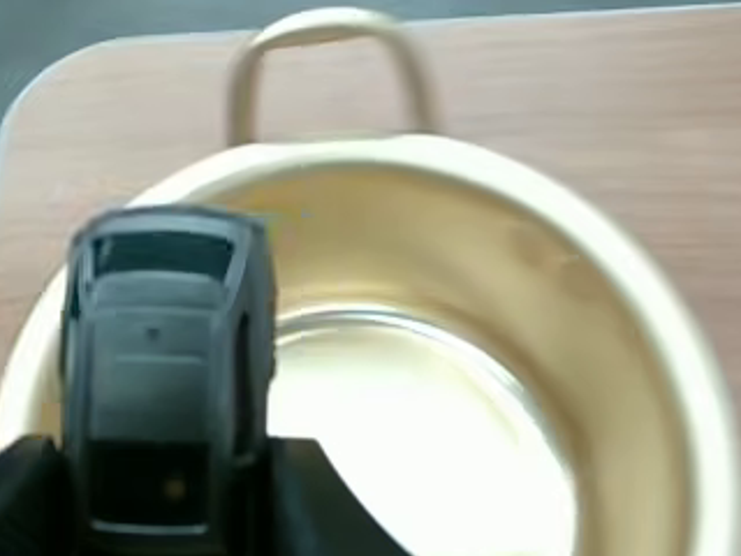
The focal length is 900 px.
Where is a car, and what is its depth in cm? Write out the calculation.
Location: (163, 357)
Opposite edges: (69, 474), (245, 475)
Span in pixels = sqrt((245 - 69)**2 + (475 - 474)**2) = 176 px
Physical span ~ 2.1 cm
Distance from the camera = focal length * physical span / span in pixels = 900 * 2.1 / 176 = 10.7 cm
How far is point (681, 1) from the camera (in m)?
1.346
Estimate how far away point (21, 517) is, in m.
0.097
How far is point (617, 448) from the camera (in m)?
0.218
